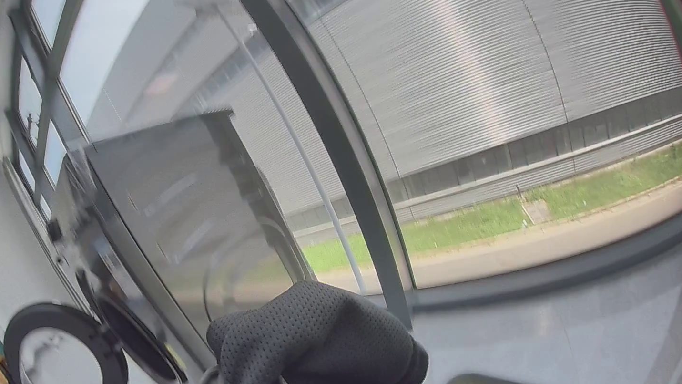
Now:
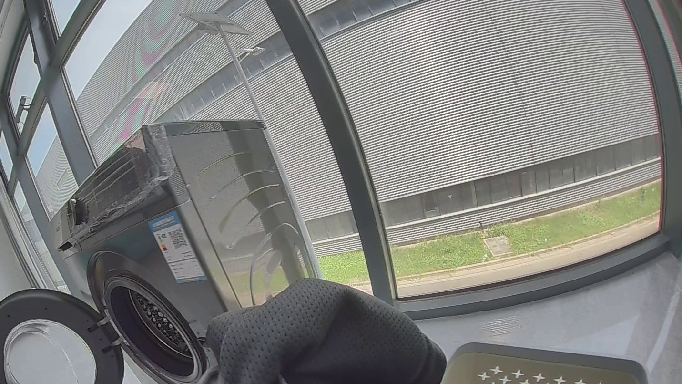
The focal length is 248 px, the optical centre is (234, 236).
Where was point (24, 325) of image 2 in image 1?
[34, 335]
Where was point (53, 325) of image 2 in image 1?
[58, 333]
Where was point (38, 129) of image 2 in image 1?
[49, 141]
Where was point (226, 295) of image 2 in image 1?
[169, 314]
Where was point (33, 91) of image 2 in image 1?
[39, 106]
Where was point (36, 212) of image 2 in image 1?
hidden
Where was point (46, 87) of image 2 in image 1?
[47, 100]
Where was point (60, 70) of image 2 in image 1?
[57, 82]
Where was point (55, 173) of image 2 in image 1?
hidden
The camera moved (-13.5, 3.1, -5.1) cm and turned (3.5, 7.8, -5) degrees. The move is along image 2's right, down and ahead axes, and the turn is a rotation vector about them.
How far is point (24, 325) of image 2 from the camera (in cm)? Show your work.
Match in image 1: (34, 335)
Lens distortion: too large to triangulate
Estimated depth ≈ 55.8 cm
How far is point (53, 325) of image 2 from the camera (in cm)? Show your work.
Match in image 1: (58, 333)
Lens distortion: too large to triangulate
Estimated depth ≈ 58.7 cm
